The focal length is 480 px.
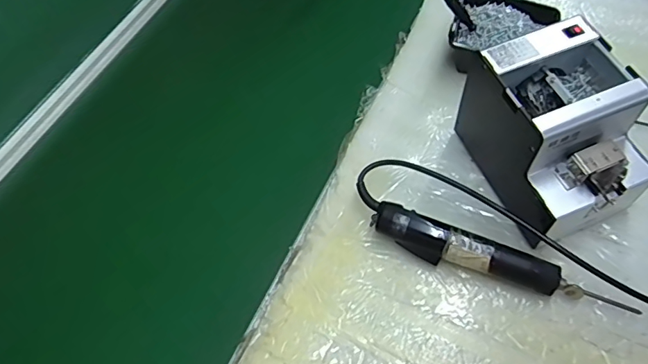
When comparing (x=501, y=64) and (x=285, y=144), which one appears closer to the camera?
(x=501, y=64)

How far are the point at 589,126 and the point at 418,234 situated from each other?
198 millimetres

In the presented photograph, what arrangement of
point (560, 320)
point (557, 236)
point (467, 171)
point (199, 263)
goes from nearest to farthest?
point (560, 320), point (557, 236), point (467, 171), point (199, 263)

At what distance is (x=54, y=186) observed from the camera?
28.61 inches

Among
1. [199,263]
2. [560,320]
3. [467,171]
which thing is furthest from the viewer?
[199,263]

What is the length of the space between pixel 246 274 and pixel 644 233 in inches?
23.06

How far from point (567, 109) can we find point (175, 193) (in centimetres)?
59.9

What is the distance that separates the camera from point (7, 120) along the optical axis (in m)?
0.743

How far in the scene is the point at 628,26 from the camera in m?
0.680

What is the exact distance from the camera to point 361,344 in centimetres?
48.8

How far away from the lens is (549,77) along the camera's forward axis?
1.588 feet

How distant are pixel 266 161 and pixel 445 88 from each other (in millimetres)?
311

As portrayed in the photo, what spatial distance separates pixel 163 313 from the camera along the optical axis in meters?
0.788

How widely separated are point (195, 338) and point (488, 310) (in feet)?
1.645

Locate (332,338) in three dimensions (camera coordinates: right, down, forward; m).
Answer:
(0.009, 0.162, 0.493)

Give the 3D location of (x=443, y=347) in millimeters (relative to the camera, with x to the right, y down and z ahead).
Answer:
(121, 167, 476)

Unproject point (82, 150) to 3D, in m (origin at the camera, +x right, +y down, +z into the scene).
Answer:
(-0.358, -0.047, 0.744)

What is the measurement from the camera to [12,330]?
2.237 feet

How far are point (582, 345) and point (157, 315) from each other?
2.025 feet

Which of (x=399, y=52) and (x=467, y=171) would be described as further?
(x=399, y=52)

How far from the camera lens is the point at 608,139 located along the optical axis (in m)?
0.492

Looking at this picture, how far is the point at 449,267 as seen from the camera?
1.702 ft

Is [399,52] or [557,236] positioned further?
[399,52]
